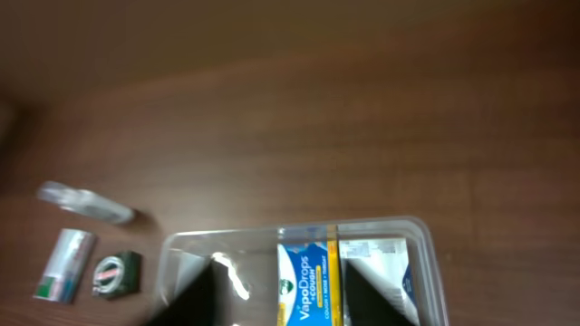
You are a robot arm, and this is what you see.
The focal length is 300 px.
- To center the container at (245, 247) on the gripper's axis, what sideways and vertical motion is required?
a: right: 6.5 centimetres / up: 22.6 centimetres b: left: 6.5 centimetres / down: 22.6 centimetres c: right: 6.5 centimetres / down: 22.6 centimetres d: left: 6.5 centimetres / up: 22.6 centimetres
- b: left: 6.5 centimetres / down: 22.6 centimetres
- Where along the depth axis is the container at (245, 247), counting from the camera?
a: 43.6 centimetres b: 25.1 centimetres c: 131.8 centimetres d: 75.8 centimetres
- a: 43.6 centimetres
